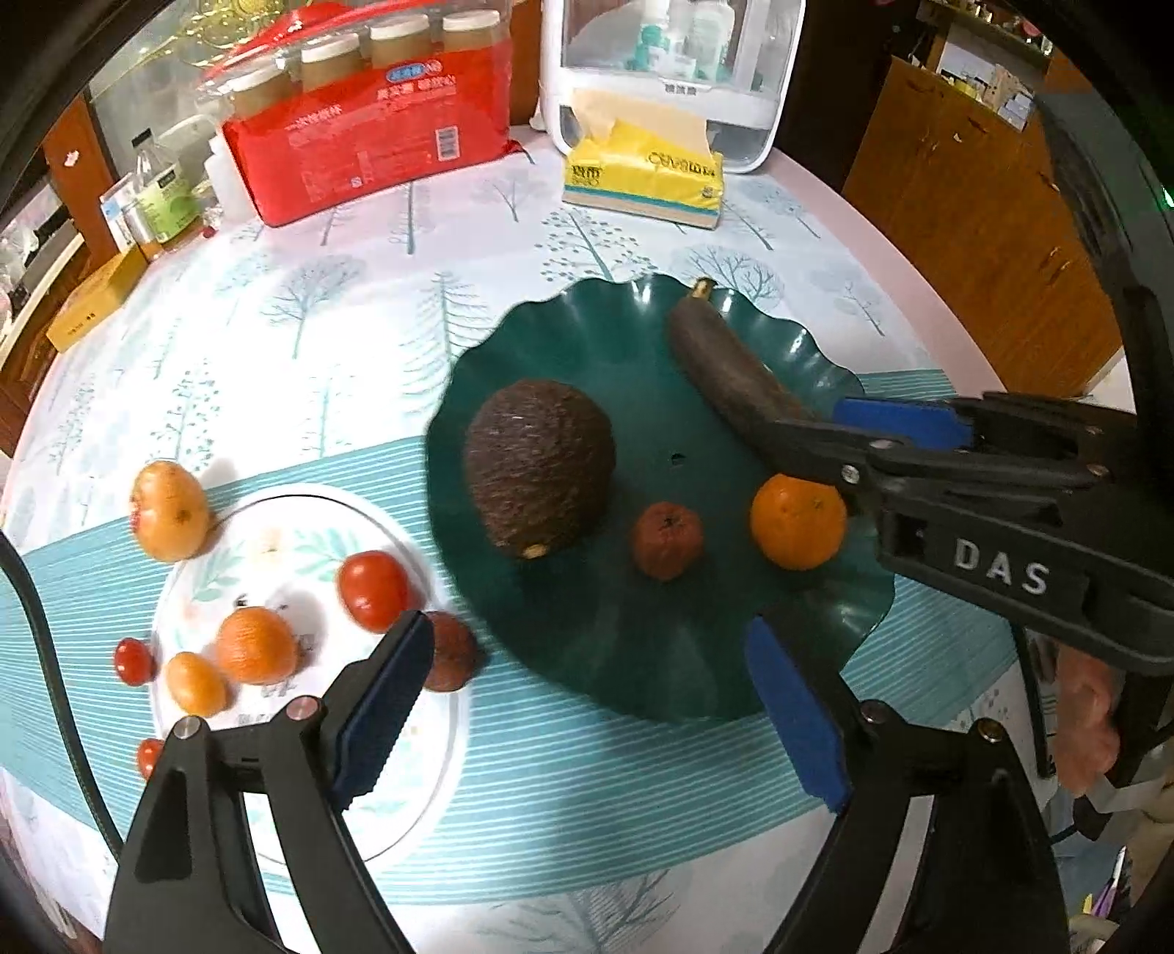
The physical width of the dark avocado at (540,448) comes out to 5.8 cm.
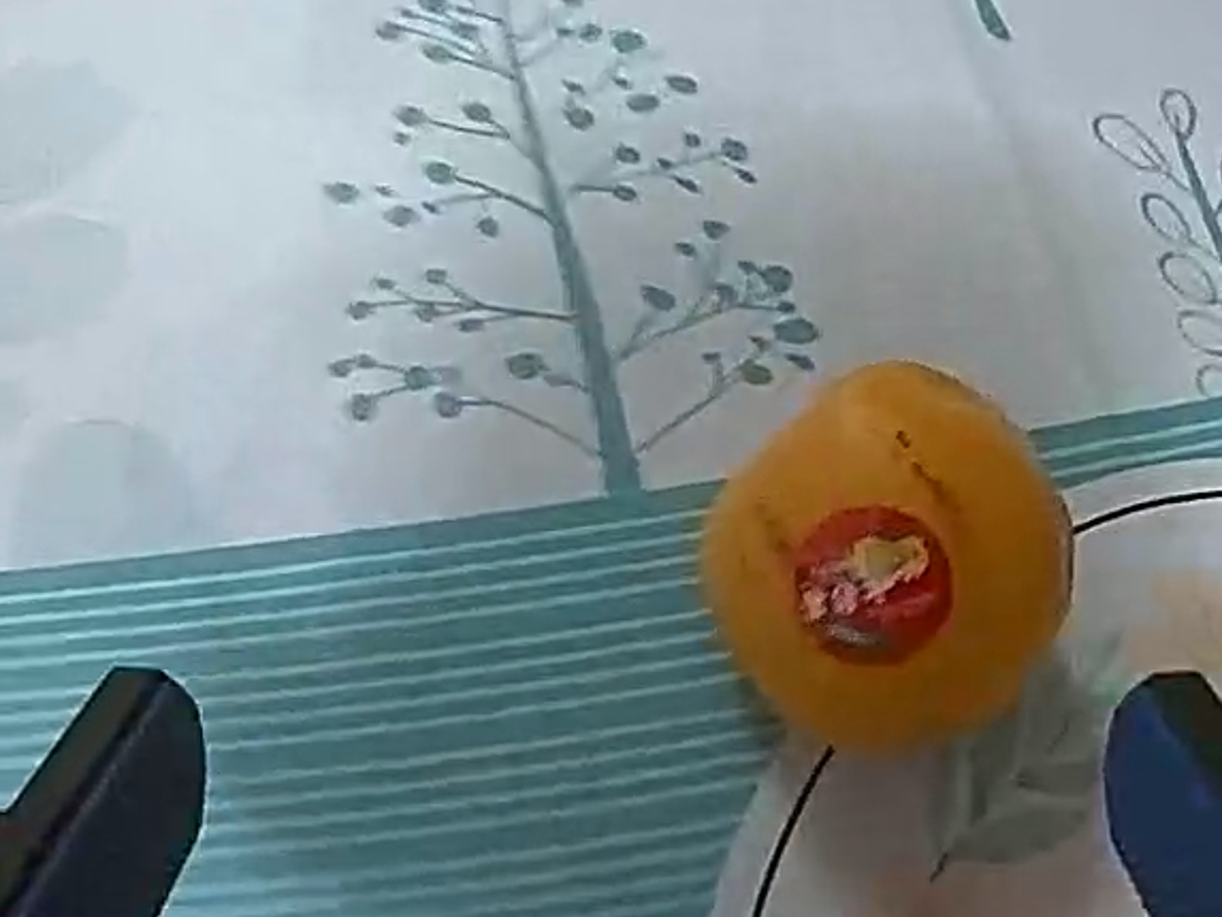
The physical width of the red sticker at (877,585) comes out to 2.0 cm.
